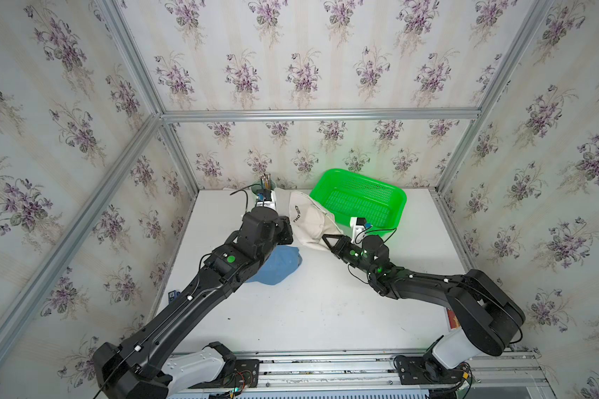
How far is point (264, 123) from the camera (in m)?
1.02
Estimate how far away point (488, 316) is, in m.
0.45
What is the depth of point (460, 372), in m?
0.74
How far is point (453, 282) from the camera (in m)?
0.51
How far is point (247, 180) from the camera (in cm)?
122.4
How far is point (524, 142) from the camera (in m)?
0.83
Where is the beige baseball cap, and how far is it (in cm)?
(310, 222), 86.0 cm
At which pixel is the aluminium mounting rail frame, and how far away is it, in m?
(371, 380), 0.737 m
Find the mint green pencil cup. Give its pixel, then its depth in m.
(260, 193), 0.604 m
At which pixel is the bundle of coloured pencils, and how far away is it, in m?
(265, 179), 1.022 m
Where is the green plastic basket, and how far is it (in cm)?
(381, 206), 115.9 cm
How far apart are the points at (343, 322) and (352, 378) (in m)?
0.16
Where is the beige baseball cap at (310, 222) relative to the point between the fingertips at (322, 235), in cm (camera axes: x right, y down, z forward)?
-4.1, -4.4, 2.2
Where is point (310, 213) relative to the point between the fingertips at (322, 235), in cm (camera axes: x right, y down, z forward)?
-4.0, -7.1, 2.6
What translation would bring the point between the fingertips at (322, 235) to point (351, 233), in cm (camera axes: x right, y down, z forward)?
8.4, -1.1, -5.6
